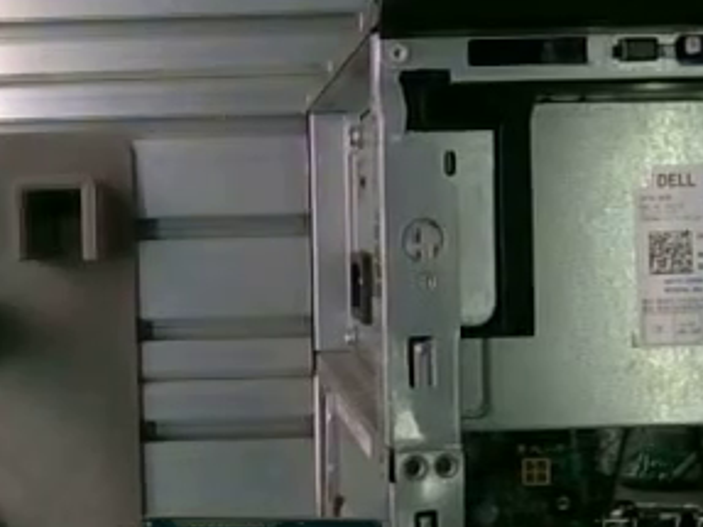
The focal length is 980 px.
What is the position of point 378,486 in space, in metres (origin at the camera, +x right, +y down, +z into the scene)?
(0.006, 0.055, 0.244)

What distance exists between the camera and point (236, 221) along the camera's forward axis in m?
0.383

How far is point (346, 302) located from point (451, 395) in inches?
6.25

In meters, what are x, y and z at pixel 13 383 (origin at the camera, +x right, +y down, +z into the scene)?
(-0.132, 0.047, 0.367)

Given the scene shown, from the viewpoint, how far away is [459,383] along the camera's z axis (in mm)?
221

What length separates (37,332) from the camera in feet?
1.205

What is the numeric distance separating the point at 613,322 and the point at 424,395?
51mm

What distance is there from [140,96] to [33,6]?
5.6 centimetres

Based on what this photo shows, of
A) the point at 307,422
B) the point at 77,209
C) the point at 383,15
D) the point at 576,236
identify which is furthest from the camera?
the point at 307,422

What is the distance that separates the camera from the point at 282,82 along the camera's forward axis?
1.257 ft

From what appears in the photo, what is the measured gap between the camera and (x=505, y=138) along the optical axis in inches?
8.72

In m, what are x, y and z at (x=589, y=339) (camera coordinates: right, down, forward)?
(0.054, 0.017, 0.237)

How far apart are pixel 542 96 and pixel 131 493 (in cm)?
23.3

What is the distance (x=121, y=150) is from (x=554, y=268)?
198 mm

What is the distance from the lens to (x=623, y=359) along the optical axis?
0.782 ft

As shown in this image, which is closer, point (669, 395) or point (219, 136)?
point (669, 395)

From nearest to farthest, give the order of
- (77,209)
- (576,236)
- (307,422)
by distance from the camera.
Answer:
(576,236)
(77,209)
(307,422)

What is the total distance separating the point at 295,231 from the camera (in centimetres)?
38.6

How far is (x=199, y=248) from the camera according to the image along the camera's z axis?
0.381 m

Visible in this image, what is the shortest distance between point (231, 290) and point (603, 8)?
202mm

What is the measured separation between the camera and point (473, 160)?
219 mm

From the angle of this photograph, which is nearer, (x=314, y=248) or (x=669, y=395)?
(x=669, y=395)

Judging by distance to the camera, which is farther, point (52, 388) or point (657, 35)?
point (52, 388)
